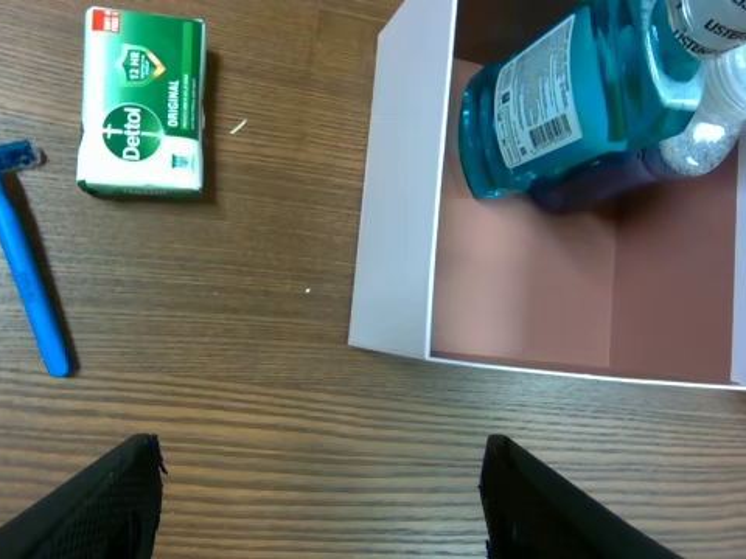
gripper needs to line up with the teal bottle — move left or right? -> right
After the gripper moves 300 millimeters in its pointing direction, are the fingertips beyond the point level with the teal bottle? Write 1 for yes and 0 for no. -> 1
